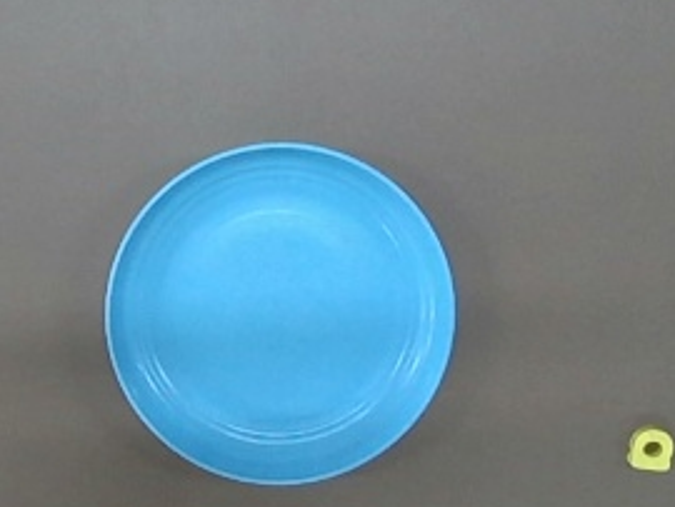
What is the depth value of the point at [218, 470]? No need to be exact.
It's about 56 centimetres away.
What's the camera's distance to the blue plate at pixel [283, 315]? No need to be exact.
57 centimetres.
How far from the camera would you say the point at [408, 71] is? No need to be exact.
I'd estimate 56 centimetres.
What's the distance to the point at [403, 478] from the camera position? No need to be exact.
The depth is 60 centimetres.
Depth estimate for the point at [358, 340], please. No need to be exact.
Roughly 57 centimetres.
